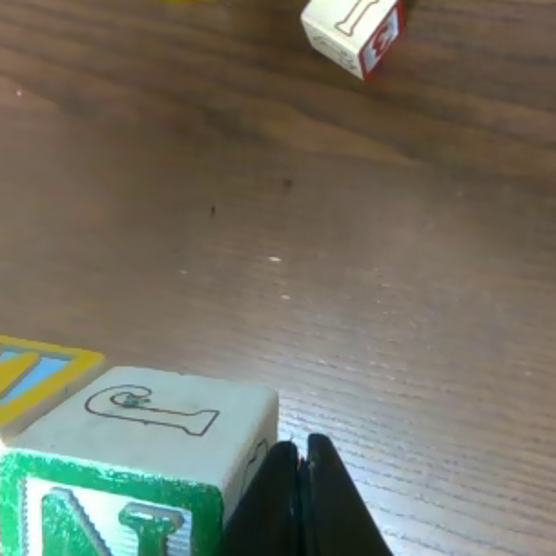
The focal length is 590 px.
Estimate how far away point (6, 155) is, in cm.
30.6
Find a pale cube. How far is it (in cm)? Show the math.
Position in the image: (130, 469)
Opposite edges: (0, 485), (247, 485)
Size in pixels = 247 - 0 = 247 px
Real size: about 3.1 cm
Depth = focal length * real size / size in pixels = 590 * 3.1 / 247 = 7.4 cm
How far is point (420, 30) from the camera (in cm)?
26.0
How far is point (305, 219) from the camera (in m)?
0.266
